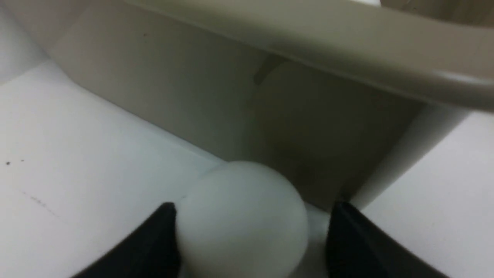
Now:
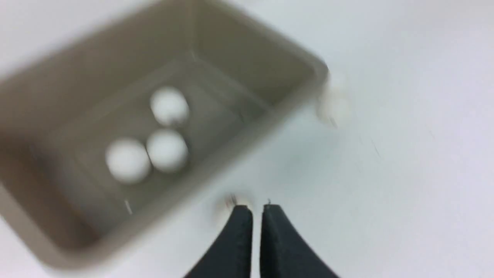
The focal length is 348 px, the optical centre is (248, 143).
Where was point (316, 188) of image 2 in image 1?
out of view
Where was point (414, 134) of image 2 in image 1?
out of view
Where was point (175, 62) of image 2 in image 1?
out of view
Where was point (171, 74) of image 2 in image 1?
out of view
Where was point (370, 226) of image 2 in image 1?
out of view
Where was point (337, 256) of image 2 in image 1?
out of view
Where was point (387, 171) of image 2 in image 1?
out of view
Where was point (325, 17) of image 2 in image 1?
out of view
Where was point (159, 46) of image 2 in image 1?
out of view
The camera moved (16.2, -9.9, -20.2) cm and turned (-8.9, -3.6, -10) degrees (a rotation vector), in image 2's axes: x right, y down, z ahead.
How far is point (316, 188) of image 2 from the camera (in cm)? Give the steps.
In image 1: out of view, so can't triangulate
Depth by eye ≈ 37.3 cm
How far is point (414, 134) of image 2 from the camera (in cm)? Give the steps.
In image 1: out of view, so can't triangulate
Depth by eye ≈ 42.3 cm
